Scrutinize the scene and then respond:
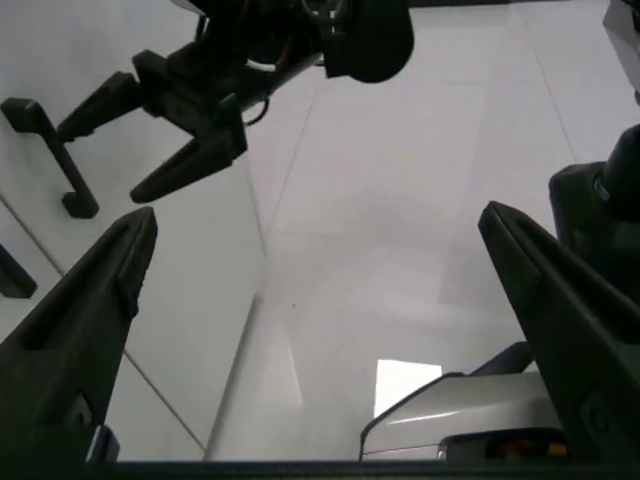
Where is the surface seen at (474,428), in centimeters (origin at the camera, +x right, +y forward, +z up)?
(18.9, 54.5, -23.3)

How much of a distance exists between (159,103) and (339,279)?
689mm

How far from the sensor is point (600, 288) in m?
0.096

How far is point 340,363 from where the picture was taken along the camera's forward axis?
0.850 m

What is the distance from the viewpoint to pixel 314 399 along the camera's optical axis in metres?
0.808

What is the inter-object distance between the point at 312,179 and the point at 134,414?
2.675 feet

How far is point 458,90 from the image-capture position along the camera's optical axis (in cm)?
139.3

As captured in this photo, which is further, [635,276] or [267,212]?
[267,212]

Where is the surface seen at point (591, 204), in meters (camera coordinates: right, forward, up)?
(0.278, 0.466, 0.036)

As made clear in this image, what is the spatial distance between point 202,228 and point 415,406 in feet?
1.225

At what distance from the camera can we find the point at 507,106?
1329mm

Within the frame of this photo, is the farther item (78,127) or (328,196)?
(328,196)

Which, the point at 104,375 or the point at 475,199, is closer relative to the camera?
the point at 104,375

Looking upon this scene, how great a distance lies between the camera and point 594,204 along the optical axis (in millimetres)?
464

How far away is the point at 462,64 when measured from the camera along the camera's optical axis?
58.52 inches

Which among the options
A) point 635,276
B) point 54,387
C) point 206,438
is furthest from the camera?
point 206,438

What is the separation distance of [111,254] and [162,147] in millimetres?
432

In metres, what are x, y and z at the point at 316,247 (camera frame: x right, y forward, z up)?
(-0.010, 1.030, -0.017)

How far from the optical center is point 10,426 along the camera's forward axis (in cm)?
6.3

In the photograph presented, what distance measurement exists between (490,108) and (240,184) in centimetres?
91.0

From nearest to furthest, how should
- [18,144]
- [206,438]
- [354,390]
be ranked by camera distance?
[18,144]
[206,438]
[354,390]

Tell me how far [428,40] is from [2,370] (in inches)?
68.84

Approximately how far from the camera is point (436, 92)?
54.70 inches
